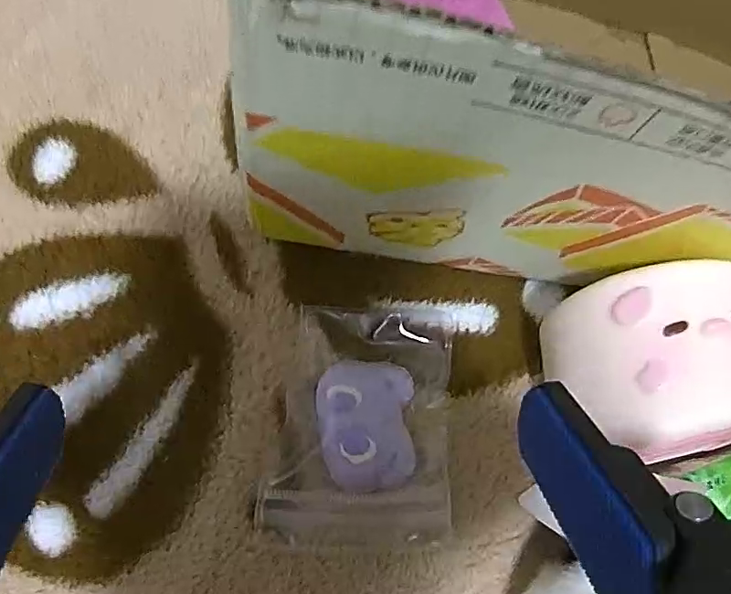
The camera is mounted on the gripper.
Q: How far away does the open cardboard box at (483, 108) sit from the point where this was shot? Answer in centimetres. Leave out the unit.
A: 10.2
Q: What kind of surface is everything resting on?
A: Everything is on a fuzzy tan fabric, like a blanket, with a brown and white pattern.
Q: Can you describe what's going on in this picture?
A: Two dark blue gripper fingers frame a small purple item in a clear plastic bag on a fuzzy patterned fabric, with a printed box behind it and a pale pink object to the right.
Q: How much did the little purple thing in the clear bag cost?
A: Can't tell from the photo.
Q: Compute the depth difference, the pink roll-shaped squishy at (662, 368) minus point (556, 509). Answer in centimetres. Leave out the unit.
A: 3.8
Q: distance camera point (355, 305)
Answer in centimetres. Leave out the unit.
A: 18.4
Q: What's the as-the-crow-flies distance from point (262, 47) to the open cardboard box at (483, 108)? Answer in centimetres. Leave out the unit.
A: 4.3
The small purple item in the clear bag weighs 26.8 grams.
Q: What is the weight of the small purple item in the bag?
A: It weighs 26.8 grams.
